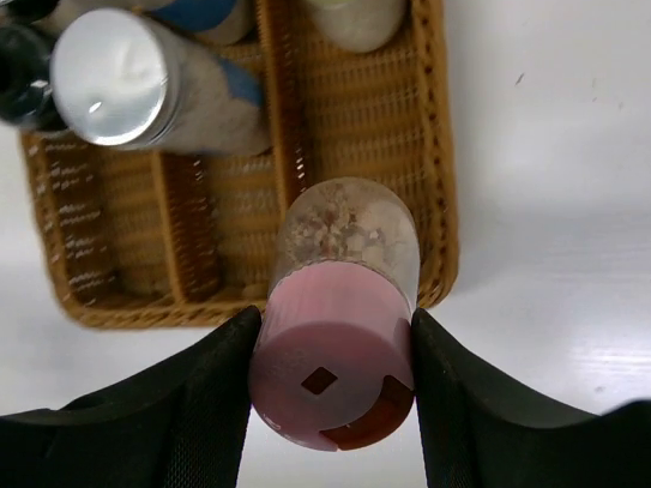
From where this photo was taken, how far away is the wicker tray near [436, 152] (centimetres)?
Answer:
Looks like 27.4 cm.
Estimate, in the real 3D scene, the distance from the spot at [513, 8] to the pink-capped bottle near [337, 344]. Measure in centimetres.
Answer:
29.2 cm or so.
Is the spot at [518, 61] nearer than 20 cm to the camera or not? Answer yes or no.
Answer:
no
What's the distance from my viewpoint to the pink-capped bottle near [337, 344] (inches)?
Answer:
About 4.4 in.
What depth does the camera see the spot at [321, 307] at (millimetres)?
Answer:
The camera is 115 mm from the spot at [321, 307].
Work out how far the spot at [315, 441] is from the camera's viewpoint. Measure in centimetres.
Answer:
The camera is 12.5 cm from the spot at [315, 441].
